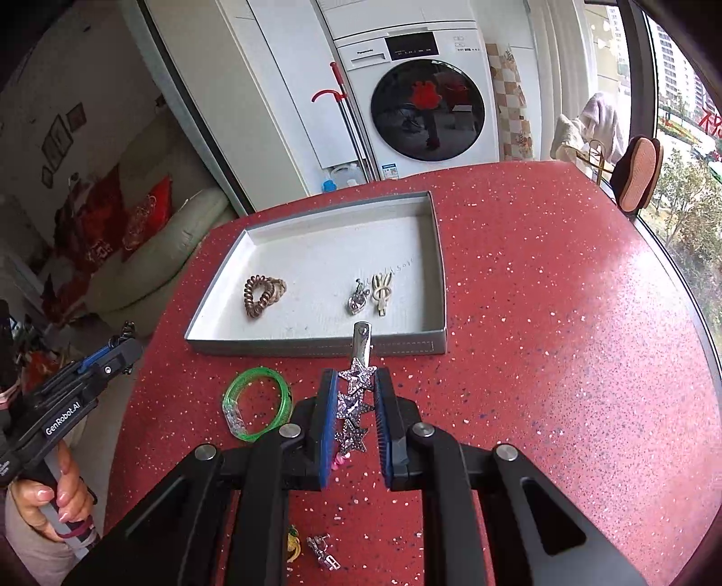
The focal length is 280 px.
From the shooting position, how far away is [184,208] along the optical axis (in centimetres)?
92.2

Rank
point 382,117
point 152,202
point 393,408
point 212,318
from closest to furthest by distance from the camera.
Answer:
point 393,408, point 212,318, point 382,117, point 152,202

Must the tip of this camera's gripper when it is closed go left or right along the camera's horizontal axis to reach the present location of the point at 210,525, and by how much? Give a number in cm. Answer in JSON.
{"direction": "left", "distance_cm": 3.4}

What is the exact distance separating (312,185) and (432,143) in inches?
22.21

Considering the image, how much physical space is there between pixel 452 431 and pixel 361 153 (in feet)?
3.537

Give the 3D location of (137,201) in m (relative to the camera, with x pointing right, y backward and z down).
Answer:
(-1.300, -1.201, -0.641)

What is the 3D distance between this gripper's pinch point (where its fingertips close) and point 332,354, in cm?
12.2

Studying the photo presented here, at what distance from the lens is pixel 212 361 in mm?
300

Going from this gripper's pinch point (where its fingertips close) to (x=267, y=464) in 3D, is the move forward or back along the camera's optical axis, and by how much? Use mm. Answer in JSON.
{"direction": "back", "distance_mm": 70}

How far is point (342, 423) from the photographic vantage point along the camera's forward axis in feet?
0.364

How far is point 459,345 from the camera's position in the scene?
0.223 meters

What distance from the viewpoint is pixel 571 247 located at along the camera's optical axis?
24.1cm

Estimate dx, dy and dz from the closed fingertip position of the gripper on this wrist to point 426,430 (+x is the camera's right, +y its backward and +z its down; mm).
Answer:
(20, 57, -1)

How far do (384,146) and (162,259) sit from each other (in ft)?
3.395

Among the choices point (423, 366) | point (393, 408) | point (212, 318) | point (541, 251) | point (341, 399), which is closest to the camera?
point (393, 408)

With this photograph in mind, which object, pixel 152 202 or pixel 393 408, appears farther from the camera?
pixel 152 202

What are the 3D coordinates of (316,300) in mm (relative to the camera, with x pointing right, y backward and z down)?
(-41, -302, -7)

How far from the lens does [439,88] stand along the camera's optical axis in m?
0.827

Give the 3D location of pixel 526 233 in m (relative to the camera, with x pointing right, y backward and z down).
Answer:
(0.205, -0.275, -0.088)

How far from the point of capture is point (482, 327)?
0.226m

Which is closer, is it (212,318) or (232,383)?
(232,383)

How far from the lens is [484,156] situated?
1.056 m

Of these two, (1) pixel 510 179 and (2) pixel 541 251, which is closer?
(2) pixel 541 251

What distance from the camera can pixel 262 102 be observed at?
714mm

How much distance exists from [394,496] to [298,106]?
52.51 inches

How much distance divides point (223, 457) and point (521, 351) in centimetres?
22.4

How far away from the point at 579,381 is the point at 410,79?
3.852 feet
